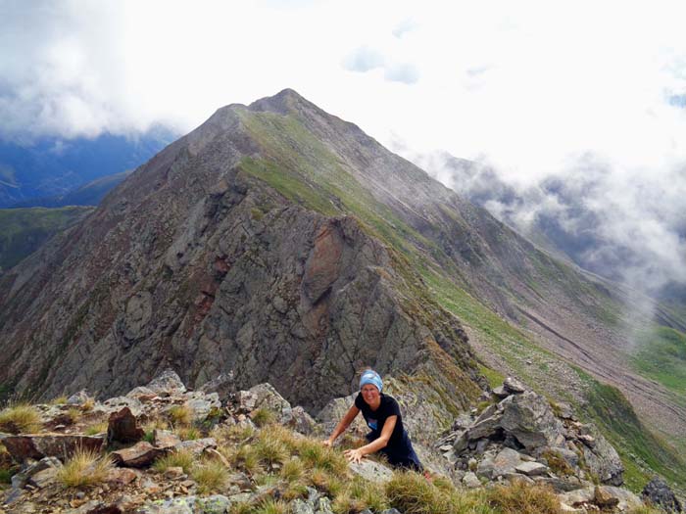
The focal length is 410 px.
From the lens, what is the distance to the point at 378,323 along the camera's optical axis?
3866 cm

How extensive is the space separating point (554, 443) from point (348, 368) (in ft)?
72.3

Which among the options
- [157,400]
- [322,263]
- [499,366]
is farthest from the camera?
[499,366]

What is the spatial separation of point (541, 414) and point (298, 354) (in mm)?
28886

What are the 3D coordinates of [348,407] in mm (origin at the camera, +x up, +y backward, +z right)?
(-8253, -22375, 295)

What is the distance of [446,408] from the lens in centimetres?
2772

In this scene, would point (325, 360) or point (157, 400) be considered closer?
point (157, 400)

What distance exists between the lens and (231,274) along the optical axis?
5412cm

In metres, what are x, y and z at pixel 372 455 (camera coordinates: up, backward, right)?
(-5.02, -10.32, 0.75)

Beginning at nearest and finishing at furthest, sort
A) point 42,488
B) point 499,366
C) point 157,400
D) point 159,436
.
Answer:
point 42,488, point 159,436, point 157,400, point 499,366

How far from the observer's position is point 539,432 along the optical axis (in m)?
17.3

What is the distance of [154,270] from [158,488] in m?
65.2

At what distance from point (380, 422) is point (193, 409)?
664cm

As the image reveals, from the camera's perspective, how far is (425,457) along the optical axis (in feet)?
48.4

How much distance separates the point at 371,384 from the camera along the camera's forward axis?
958cm

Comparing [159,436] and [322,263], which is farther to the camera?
[322,263]

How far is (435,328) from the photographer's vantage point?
40.9 m

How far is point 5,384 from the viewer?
245ft

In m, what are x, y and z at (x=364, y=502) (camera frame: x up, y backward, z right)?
(-4.92, -8.19, 0.42)

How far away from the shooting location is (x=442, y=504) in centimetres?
821

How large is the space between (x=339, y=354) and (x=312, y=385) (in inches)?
150

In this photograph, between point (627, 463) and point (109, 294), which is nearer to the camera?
point (627, 463)

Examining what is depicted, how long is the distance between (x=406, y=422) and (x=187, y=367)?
36609mm
